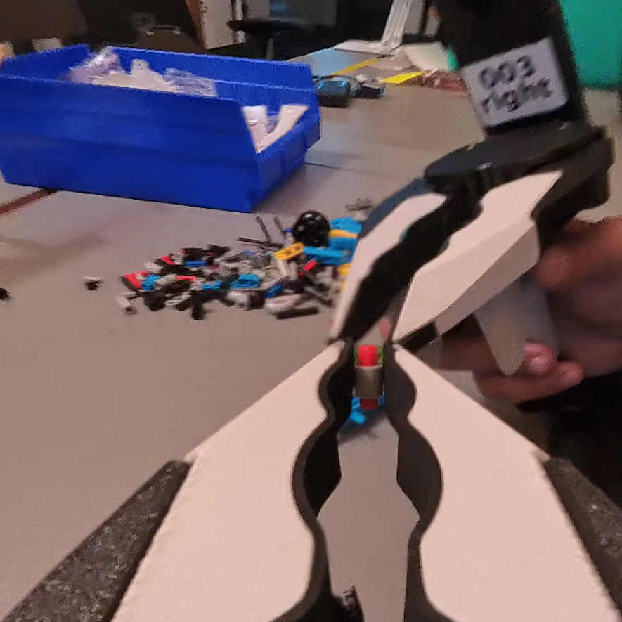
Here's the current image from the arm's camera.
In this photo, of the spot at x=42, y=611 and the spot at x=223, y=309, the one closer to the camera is the spot at x=42, y=611.
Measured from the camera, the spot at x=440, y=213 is 22.3 cm away.
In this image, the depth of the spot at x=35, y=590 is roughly 7.2 cm.
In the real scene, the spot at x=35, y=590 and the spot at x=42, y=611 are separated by 0.4 cm, point to point.
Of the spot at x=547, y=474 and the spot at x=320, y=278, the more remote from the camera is the spot at x=320, y=278.
